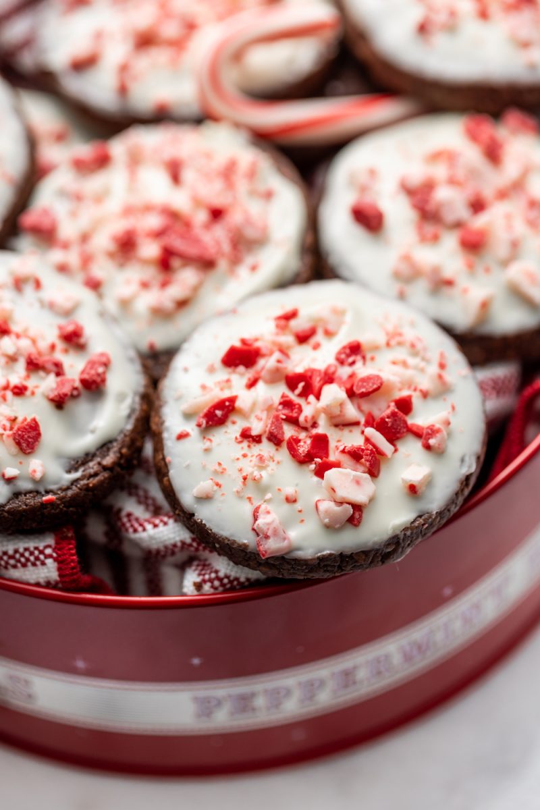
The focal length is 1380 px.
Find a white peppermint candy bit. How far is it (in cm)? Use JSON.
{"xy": [270, 532], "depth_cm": 25.8}
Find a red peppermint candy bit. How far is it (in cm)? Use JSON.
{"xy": [187, 246], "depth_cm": 30.3}
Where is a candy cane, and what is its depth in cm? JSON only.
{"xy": [288, 113], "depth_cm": 33.5}
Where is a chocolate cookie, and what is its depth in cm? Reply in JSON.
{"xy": [317, 429], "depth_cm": 26.8}
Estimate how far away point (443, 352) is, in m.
0.284
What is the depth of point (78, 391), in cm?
27.6
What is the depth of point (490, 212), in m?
0.308
